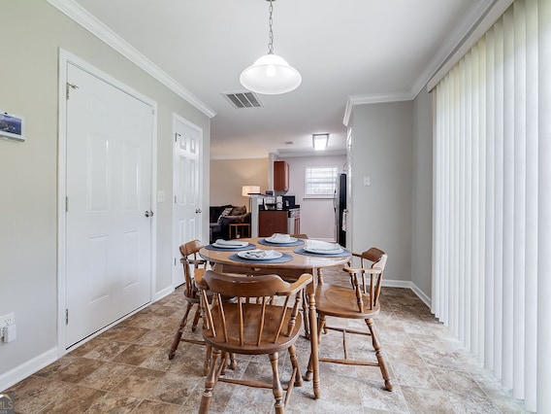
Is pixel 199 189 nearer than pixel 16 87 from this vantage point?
No

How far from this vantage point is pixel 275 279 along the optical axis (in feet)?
3.60

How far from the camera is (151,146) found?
2669 mm

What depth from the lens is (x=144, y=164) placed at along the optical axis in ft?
8.40

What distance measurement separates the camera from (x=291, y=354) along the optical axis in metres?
1.36

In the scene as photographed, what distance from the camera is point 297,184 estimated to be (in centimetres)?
749

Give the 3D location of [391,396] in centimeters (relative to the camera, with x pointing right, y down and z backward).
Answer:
(63, 104, -149)

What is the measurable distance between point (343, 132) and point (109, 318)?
4.78 metres

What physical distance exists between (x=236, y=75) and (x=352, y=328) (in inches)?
109

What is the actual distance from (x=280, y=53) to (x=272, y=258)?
1.94 m

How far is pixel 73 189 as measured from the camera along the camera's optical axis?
6.00 ft

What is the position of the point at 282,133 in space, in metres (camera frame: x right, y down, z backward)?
(0.14, -1.47, -5.34)

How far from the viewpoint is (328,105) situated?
12.5ft

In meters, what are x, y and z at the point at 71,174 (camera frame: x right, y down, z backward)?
(-1.45, -0.23, -1.81)

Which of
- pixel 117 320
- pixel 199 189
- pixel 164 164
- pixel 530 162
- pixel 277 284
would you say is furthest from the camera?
pixel 199 189

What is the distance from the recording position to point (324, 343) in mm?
2054

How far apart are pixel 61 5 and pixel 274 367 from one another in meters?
2.57

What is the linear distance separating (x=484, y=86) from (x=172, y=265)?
10.7ft

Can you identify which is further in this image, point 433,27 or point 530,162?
point 433,27

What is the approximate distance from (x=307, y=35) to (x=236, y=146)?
4497 mm

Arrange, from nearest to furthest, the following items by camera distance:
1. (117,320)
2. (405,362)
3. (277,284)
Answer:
(277,284)
(405,362)
(117,320)

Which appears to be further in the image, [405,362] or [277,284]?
[405,362]

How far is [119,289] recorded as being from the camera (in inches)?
89.9
